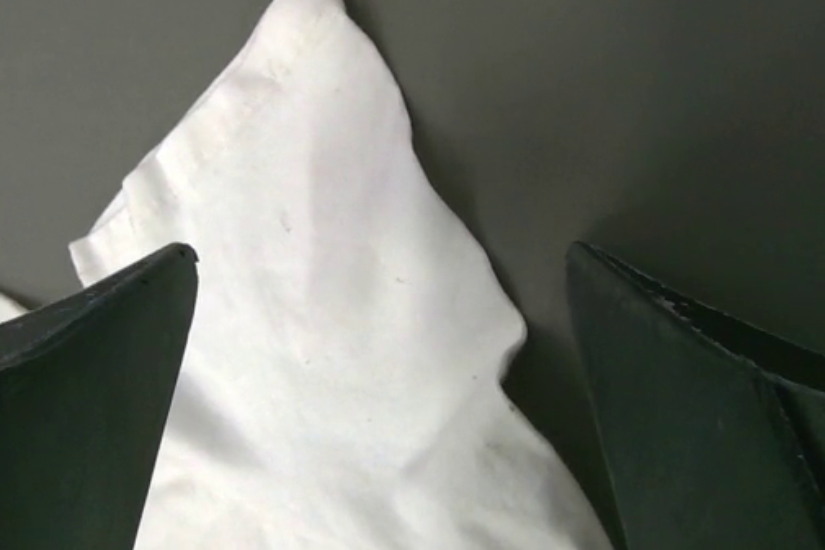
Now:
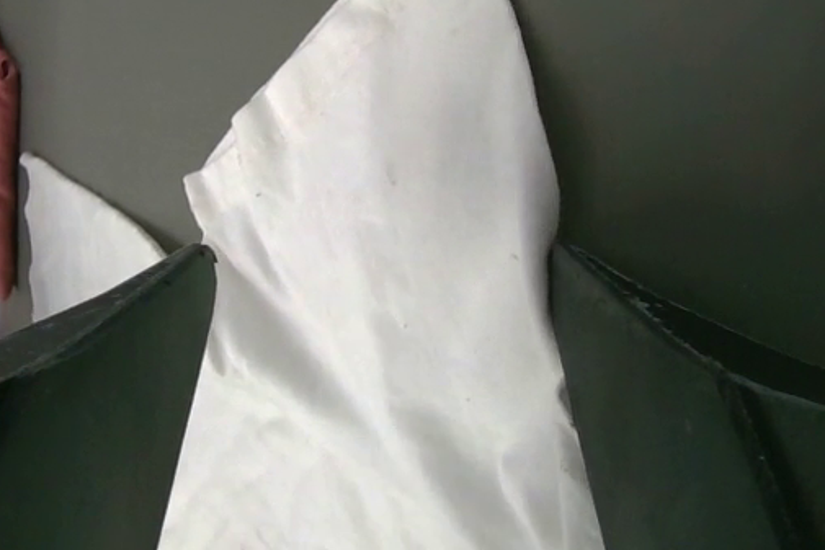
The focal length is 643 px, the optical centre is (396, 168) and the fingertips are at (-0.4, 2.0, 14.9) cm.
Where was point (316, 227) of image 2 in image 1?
[212, 281]
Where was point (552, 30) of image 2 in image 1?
[424, 89]
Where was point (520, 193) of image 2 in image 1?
[407, 227]
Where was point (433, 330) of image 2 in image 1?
[332, 362]
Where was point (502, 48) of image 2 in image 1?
[382, 104]
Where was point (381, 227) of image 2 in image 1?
[278, 273]
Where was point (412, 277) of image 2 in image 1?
[310, 316]
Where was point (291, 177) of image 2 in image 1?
[185, 235]
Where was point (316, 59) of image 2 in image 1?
[207, 121]
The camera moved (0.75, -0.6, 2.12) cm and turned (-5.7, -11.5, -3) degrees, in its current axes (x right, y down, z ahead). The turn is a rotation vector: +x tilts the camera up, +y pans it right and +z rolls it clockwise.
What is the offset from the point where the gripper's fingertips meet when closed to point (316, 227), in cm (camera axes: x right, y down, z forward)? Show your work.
In image 1: (212, 281)
Lens distortion: small
With the camera's turn undone = (212, 281) rotated by (5.7, 11.5, 3) degrees = (343, 207)
Parallax in x = 343 − 316 = 27 px
Pixels from centre = 343 − 396 = -53 px
Depth = (focal length × move right − pixels from centre × move ahead) ÷ parallax = (643 × 0.75 − (-53) × 2.12) ÷ 27 = (482.25 − (-112.36)) ÷ 27 = 594.61 ÷ 27 = 22.0 cm
Right of the camera = (x − centre x) × depth ÷ focal length = (316 − 396) × 22.0 ÷ 643 = -2.7 cm
Down from the camera = (y − centre y) × depth ÷ focal length = (227 − 168) × 22.0 ÷ 643 = 2.0 cm
Offset = (right, down, depth) − fingertips = (-2.7, 2.0, 22.0) − (-0.4, 2.0, 14.9) = (-2.3, 0.0, 7.1) cm
Between the fingers? no
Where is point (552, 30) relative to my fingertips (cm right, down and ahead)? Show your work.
In image 1: (424, 89)
Lens distortion: small, but there's too little parallax to triangulate reliably
Depth ≈ 14.7 cm
Right of the camera = (x − centre x) × depth ÷ focal length = (552 − 396) × 14.7 ÷ 643 = 3.6 cm
Down from the camera = (y − centre y) × depth ÷ focal length = (30 − 168) × 14.7 ÷ 643 = -3.2 cm
Offset = (right, down, depth) − fingertips = (3.6, -3.2, 14.7) − (-0.4, 2.0, 14.9) = (4.0, -5.2, -0.2) cm
Between the fingers? no
